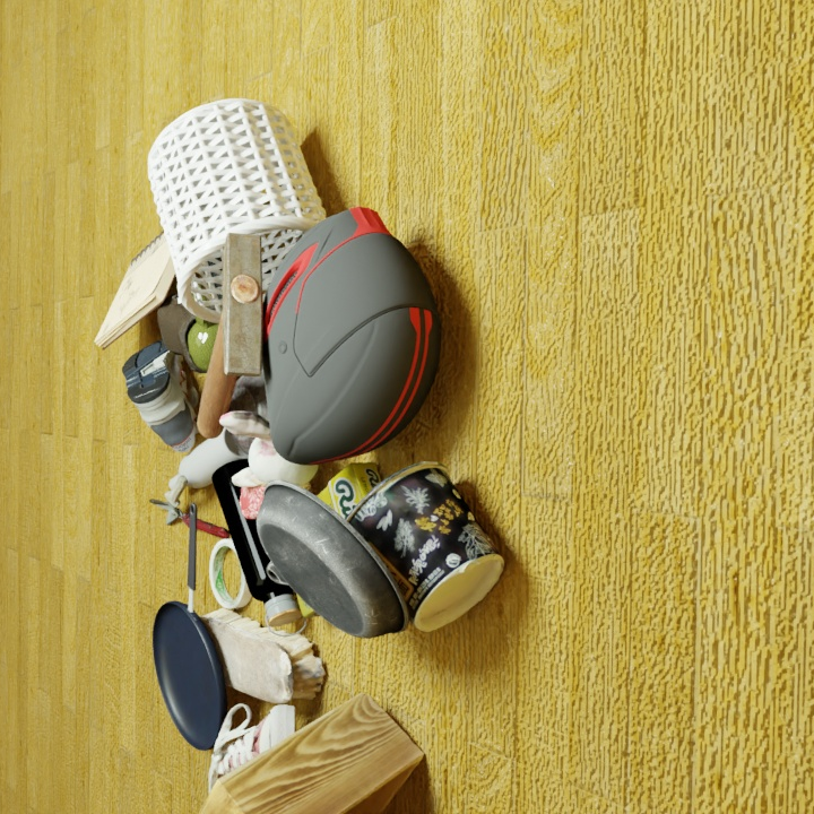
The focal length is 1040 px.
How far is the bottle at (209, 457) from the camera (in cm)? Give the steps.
Edges: (189, 486), (250, 439)
True size parallel to the image plane ≈ 10.5 cm
Size in pixels = √((250 − 189)² + (486 − 439)²) = 77 px
Distance from the camera = focal length × true size / size in pixels = 1040 × 10.5 / 77 = 141.8 cm
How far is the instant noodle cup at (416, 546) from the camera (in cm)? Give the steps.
Edges: (383, 480), (467, 612)
True size parallel to the image plane ≈ 15.0 cm
Size in pixels = √((467 − 383)² + (612 − 480)²) = 156 px
Distance from the camera = focal length × true size / size in pixels = 1040 × 15.0 / 156 = 100.0 cm
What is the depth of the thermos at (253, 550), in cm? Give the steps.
Edges: (224, 465), (283, 625)
True size parallel to the image plane ≈ 21.2 cm
Size in pixels = √((283 − 224)² + (625 − 465)²) = 171 px
Distance from the camera = focal length × true size / size in pixels = 1040 × 21.2 / 171 = 128.9 cm
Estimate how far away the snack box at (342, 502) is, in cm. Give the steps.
Edges: (374, 462), (301, 613)
True size parallel to the image plane ≈ 19.0 cm
Size in pixels = √((374 − 301)² + (613 − 462)²) = 168 px
Distance from the camera = focal length × true size / size in pixels = 1040 × 19.0 / 168 = 117.6 cm
